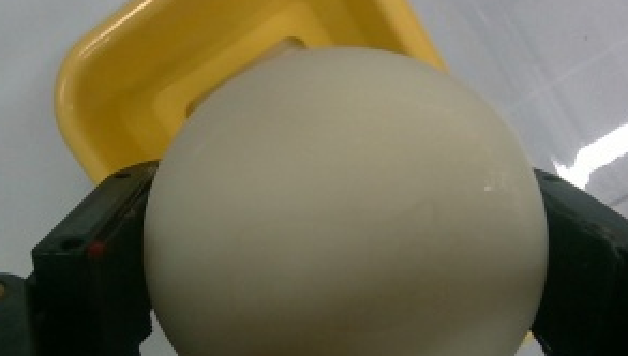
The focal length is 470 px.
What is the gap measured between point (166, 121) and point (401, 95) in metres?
0.093

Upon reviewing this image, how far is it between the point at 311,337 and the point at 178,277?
24mm

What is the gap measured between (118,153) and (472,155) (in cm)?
9.7

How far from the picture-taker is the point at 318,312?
0.073 m

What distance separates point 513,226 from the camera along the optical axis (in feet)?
0.243

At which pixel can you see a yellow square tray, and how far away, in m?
(155,58), 0.131 m

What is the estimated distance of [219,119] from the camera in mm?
75

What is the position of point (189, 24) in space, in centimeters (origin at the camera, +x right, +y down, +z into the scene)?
(-3.4, -4.2, 12.6)

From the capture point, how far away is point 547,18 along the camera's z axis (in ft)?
0.477

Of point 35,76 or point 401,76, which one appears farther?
point 35,76

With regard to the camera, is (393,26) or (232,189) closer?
(232,189)

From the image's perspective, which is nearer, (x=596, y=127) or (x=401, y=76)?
(x=401, y=76)

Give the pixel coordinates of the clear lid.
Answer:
(584, 26)

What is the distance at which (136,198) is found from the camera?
0.271ft

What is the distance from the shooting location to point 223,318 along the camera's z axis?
0.245 ft

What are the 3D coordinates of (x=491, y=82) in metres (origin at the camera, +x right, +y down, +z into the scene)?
(0.055, -0.030, 0.149)

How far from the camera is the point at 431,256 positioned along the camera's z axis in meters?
0.072

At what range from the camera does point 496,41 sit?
14.7 cm

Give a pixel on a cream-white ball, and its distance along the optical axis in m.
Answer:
(346, 243), 0.071 m
